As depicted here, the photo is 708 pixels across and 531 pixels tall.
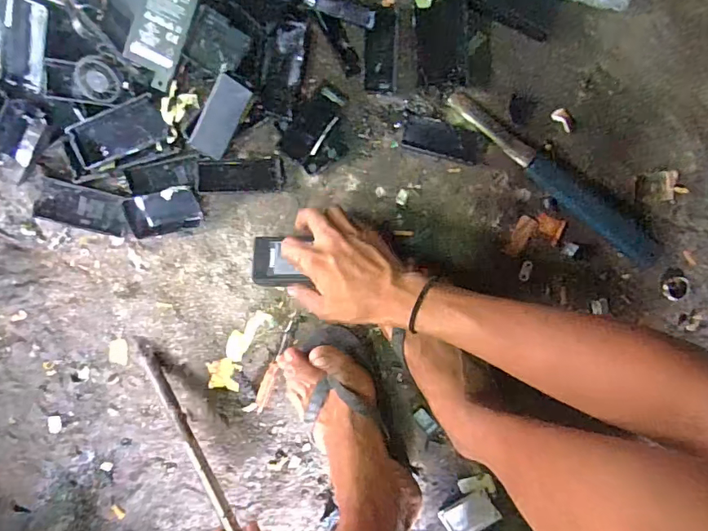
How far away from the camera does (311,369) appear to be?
0.504 m

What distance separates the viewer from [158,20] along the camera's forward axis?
46.2cm

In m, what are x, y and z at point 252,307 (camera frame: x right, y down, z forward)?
(-0.118, 0.050, 0.551)

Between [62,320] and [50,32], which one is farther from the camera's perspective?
[62,320]

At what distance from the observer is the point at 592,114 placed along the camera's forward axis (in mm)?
531

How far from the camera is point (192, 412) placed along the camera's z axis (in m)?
0.572

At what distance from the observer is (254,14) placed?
480 millimetres

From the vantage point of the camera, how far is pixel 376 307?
43.1cm

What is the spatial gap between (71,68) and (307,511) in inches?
22.43

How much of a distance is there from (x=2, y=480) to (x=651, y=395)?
69.2cm

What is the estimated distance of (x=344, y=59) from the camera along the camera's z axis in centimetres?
51.5

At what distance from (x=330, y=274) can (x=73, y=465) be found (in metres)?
0.423

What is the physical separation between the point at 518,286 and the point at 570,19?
29.8 cm

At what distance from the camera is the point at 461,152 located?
1.747 feet

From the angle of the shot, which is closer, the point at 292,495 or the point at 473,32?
the point at 473,32

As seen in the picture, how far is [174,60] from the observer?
474mm

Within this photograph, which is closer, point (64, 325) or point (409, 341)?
point (409, 341)

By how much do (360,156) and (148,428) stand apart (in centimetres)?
40.9

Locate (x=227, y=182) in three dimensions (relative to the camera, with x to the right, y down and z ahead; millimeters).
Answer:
(-141, -93, 533)

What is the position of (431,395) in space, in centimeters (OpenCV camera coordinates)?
(8.3, 13.8, 50.0)

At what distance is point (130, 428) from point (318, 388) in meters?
0.245
